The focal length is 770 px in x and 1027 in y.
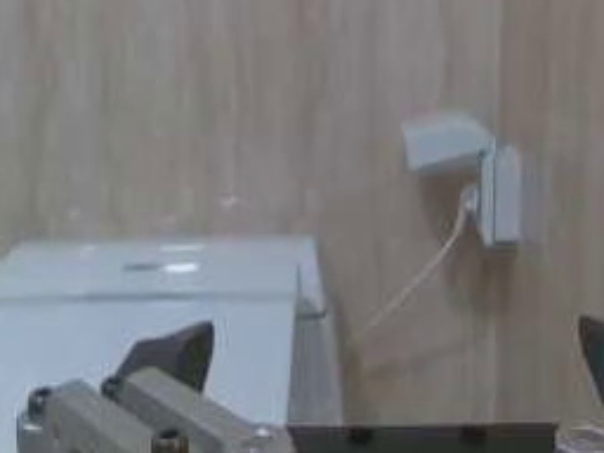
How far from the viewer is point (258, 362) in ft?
2.62

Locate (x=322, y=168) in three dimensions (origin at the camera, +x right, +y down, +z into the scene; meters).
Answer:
(0.031, -0.065, 1.089)

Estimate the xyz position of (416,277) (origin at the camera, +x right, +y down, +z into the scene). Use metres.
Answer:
(0.169, 0.053, 1.108)

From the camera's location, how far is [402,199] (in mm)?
1096

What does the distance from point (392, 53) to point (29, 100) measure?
511mm

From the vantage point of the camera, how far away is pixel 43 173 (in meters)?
1.09

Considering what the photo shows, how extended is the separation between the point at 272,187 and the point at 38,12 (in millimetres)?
370

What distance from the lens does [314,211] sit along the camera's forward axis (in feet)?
3.61

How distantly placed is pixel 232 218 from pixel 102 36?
26.3 centimetres

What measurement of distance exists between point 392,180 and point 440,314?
0.538 feet

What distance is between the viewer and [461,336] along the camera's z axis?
1114 millimetres

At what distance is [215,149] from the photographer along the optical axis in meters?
1.09

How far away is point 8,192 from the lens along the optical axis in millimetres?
1098

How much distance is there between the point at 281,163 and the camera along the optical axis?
1089mm

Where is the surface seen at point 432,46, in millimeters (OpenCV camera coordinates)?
(189, -195, 1062)

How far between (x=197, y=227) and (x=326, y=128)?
0.697 ft

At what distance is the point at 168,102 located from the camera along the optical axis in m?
1.08
